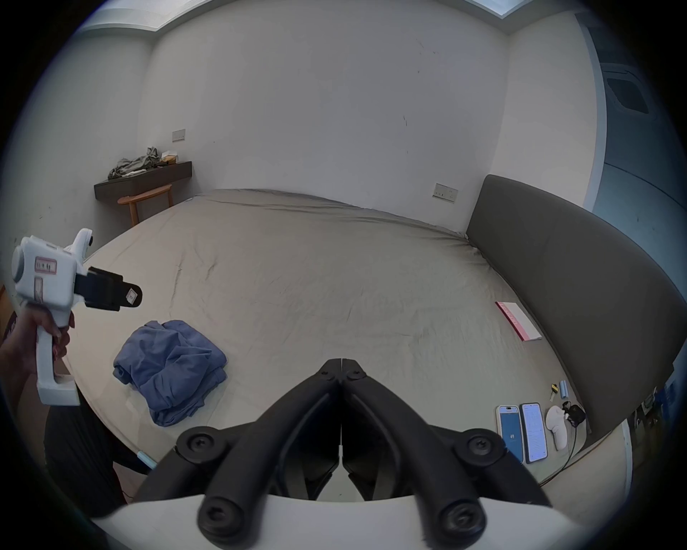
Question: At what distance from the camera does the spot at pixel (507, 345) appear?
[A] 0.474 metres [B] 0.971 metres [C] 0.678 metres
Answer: [A]

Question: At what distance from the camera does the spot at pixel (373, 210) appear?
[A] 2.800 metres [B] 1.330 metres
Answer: [B]

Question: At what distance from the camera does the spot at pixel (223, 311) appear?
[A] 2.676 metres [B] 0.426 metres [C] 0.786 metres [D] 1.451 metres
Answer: [B]

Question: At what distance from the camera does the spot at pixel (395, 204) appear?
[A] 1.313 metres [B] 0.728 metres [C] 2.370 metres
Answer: [A]

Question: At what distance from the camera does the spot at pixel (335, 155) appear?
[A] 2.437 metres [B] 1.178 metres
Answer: [B]

